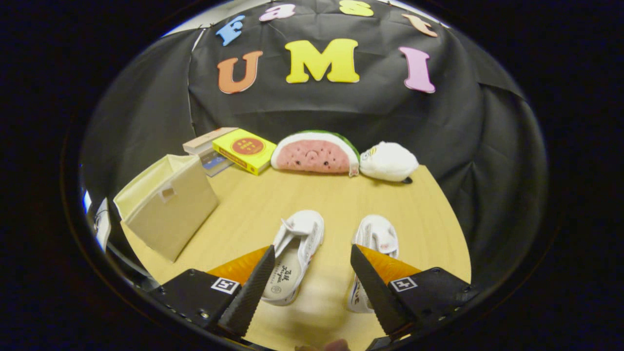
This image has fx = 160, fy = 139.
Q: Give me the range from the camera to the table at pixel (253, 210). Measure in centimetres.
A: 36.0 centimetres
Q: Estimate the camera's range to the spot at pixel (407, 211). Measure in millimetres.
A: 353 millimetres
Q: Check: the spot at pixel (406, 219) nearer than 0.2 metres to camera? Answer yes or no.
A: no
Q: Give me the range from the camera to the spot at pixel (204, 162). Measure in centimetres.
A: 51.9 centimetres
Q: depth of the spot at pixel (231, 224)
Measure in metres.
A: 0.308 metres
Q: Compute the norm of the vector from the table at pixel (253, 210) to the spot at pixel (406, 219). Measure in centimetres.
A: 38.0 centimetres
